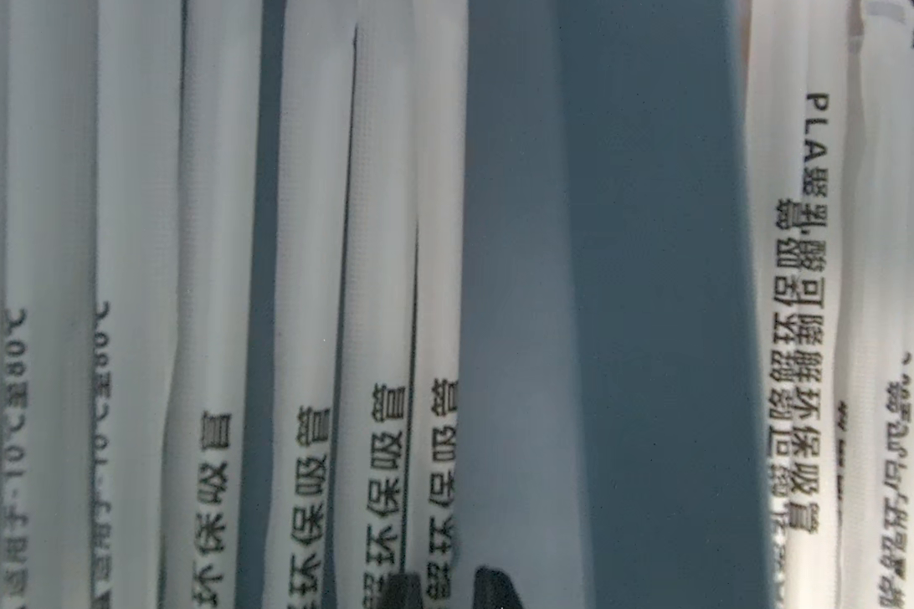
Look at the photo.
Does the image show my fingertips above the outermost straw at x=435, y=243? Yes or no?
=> No
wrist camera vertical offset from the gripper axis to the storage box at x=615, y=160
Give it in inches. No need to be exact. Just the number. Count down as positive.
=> -2
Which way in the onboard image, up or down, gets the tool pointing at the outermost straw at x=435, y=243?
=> up
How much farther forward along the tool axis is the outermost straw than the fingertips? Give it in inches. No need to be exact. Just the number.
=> 1
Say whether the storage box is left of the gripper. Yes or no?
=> No
